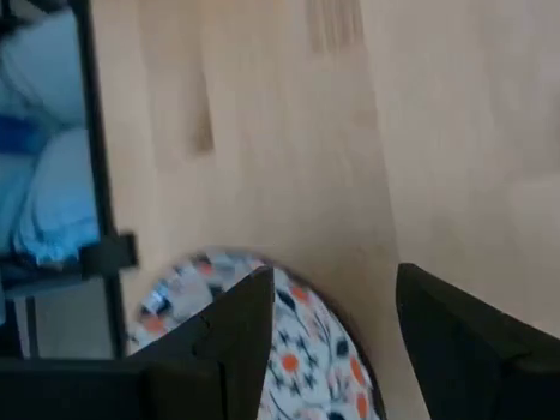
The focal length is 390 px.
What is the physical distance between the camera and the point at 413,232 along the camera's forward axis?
0.17m

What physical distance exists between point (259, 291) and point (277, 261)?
0.384 ft

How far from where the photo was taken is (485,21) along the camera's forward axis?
0.15 m

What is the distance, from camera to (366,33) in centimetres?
17.7

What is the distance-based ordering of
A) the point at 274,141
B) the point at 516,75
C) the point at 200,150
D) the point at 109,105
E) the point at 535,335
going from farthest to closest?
1. the point at 109,105
2. the point at 200,150
3. the point at 274,141
4. the point at 516,75
5. the point at 535,335

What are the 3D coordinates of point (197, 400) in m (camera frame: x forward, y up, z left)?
(0.049, -0.024, 0.010)

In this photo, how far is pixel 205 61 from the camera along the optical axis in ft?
0.74

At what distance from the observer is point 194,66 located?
23.0 cm

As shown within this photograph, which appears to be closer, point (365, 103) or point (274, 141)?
point (365, 103)

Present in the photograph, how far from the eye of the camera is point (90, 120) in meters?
0.27

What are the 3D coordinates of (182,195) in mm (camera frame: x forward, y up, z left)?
(237, 9, 58)

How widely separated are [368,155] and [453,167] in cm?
3.8

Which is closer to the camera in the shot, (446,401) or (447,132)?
(446,401)

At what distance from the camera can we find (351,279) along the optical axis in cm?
18.3

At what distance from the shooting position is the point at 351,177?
0.599ft

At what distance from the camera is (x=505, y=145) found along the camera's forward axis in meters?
0.15

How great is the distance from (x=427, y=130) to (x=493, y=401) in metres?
0.13

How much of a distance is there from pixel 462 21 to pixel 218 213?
0.15 m

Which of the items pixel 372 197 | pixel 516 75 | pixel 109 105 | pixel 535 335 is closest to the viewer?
pixel 535 335

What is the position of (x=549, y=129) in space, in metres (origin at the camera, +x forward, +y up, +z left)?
(0.142, 0.031, -0.102)

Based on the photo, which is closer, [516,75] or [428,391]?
[428,391]

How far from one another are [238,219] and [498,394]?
0.17m

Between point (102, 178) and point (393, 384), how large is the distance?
0.23 meters
